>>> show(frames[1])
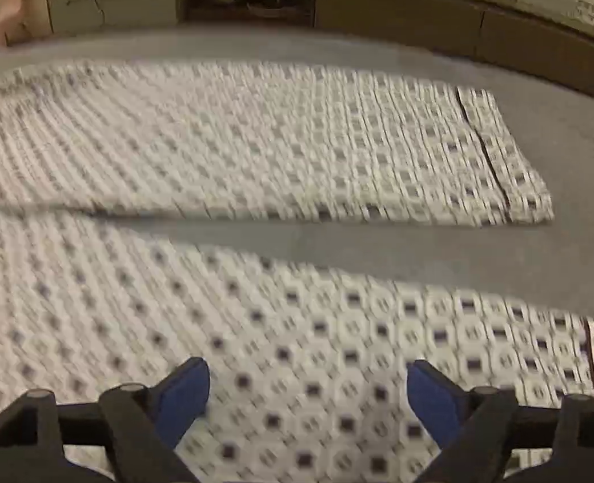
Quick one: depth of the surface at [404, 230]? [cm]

22.6 centimetres

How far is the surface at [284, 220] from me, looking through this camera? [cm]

22.4 centimetres

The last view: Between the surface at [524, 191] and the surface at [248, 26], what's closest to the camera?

The surface at [524, 191]

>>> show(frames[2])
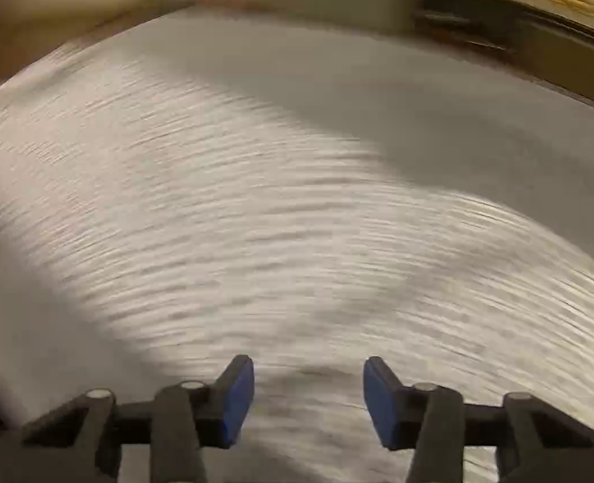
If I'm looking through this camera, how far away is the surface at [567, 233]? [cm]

31.4 centimetres

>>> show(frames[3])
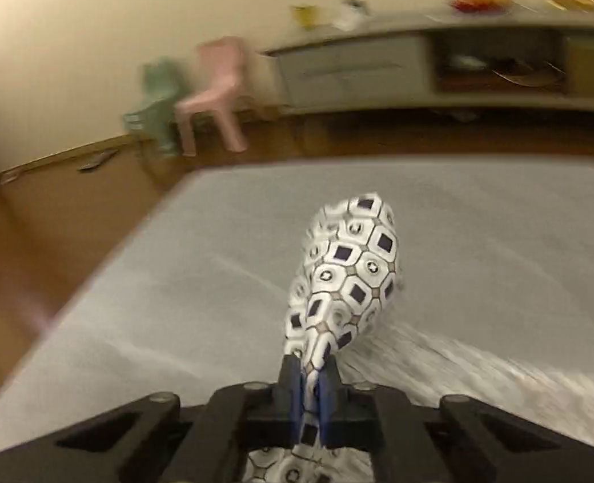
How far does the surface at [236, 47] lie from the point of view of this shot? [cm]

193.6 centimetres

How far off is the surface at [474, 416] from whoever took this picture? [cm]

7.5 centimetres

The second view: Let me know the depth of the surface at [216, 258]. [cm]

29.8 centimetres

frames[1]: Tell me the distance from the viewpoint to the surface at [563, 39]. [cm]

115.0 centimetres

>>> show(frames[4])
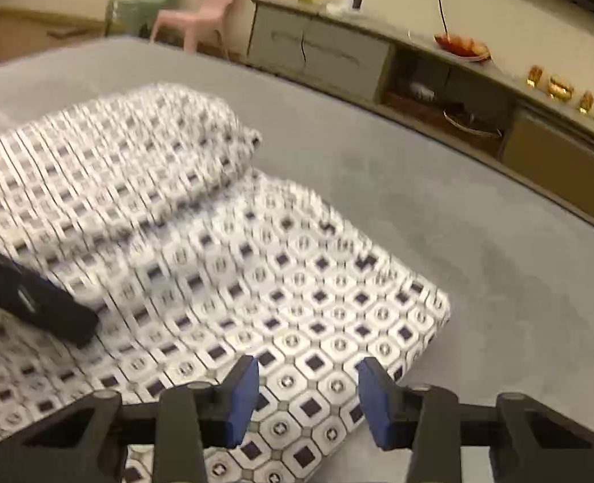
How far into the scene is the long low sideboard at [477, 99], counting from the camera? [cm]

146.2 centimetres

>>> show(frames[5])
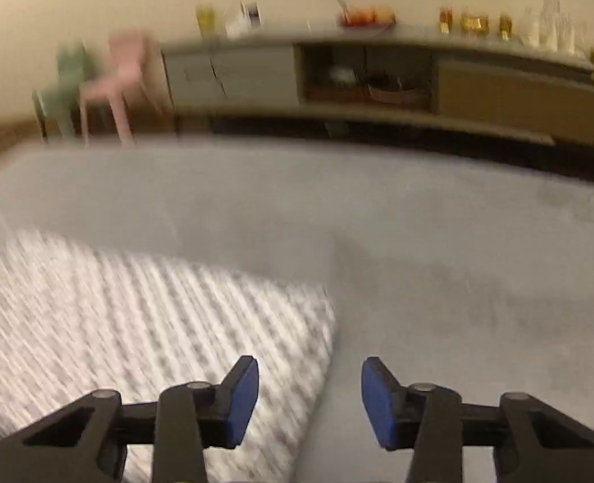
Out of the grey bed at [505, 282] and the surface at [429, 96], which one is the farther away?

The surface at [429, 96]

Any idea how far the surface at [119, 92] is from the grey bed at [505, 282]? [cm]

200.0 centimetres

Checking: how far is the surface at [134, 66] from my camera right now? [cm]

198.2 centimetres

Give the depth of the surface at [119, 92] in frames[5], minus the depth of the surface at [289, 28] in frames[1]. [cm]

50.8 centimetres

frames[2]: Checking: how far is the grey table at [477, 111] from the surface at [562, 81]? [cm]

113.5 centimetres

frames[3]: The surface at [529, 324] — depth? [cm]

27.1 centimetres

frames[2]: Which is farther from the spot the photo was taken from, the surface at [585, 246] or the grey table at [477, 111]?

The grey table at [477, 111]

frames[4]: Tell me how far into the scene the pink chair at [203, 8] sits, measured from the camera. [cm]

196.8 centimetres

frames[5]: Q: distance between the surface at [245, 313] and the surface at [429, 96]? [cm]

135.2 centimetres

